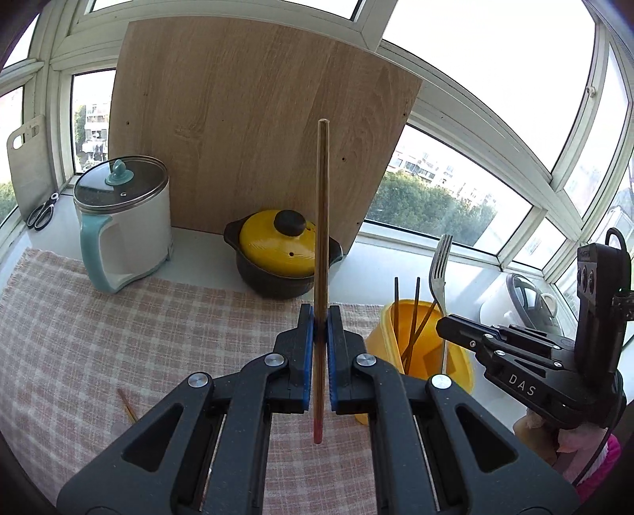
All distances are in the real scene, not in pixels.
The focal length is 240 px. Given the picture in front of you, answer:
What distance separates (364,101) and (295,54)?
0.465 feet

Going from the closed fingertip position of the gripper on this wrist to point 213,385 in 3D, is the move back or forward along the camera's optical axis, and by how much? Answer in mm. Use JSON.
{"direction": "back", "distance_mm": 63}

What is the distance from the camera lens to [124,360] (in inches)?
8.87

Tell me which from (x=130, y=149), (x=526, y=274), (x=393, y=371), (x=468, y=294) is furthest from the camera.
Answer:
(x=526, y=274)

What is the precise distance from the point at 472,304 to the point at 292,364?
0.674m

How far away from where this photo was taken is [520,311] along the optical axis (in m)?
0.363

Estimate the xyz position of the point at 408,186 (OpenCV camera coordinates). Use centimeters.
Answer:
(24.0, -16.7, 60.0)

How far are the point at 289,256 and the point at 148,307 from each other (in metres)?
0.235

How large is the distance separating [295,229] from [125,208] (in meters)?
0.251

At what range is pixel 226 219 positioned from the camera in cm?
45.6

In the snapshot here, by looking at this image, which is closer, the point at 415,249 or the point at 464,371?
the point at 464,371

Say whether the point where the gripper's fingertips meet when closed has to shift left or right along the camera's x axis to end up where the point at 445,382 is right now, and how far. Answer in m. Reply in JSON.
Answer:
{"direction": "right", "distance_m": 0.042}

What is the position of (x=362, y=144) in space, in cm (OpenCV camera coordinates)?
(8.1, -19.0, 40.7)

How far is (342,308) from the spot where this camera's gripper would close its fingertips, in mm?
311

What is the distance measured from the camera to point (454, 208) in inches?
26.26

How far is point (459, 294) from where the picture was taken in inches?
23.23

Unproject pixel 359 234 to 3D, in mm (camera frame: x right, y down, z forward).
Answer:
(111, -40, 635)

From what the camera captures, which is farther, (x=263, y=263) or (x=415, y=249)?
(x=415, y=249)

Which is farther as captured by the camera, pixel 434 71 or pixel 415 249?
pixel 415 249

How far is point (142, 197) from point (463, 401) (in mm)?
359

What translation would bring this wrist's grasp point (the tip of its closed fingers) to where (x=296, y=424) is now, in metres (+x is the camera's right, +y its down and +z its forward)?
(-0.026, 0.189, 0.124)

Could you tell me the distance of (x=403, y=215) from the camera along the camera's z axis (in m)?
0.662

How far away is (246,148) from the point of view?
0.380 meters

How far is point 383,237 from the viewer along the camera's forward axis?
2.124 feet

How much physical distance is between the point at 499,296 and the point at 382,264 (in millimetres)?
306

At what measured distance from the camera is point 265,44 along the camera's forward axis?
0.898 feet

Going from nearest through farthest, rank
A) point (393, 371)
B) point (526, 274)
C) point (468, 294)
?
point (393, 371), point (468, 294), point (526, 274)
